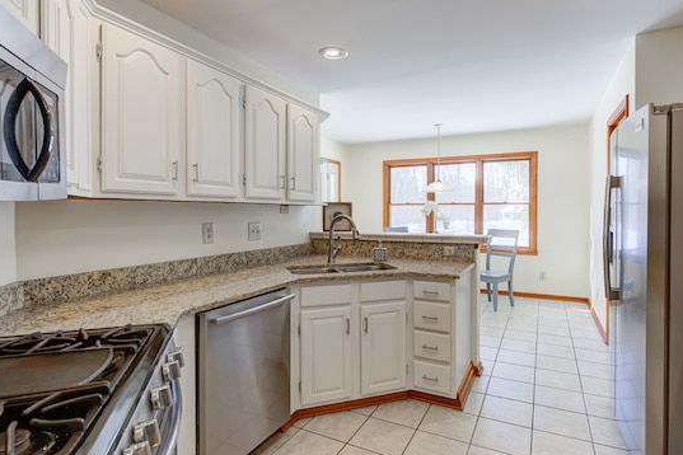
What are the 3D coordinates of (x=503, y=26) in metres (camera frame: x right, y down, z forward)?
(0.99, -1.23, 2.23)

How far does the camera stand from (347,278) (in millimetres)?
2289

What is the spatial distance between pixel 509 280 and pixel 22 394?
15.9ft

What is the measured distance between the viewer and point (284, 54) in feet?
8.70

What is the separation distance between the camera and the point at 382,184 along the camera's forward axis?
636 cm

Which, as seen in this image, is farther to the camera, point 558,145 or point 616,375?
point 558,145

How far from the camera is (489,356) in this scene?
317cm

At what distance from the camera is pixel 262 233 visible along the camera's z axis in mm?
2829

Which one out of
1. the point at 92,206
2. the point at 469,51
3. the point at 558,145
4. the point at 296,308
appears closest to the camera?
the point at 92,206

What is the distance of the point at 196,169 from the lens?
1.99 metres

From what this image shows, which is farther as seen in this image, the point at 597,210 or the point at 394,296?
the point at 597,210

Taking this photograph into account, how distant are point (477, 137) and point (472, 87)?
2297 mm

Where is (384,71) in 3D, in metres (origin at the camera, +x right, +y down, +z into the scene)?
(0.36, -1.27, 3.00)

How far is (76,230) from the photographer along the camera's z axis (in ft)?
5.78

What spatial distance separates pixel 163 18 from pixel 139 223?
1.18 meters

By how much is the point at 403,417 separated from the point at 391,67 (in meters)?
2.50

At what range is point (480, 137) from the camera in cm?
550

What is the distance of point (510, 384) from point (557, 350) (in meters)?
0.95

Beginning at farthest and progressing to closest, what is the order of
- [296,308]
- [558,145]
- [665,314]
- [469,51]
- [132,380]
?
[558,145]
[469,51]
[296,308]
[665,314]
[132,380]

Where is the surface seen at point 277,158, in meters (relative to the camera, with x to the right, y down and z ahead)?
(-0.43, -0.48, 2.55)

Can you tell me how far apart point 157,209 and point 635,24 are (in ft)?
9.87

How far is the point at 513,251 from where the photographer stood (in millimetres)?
4746
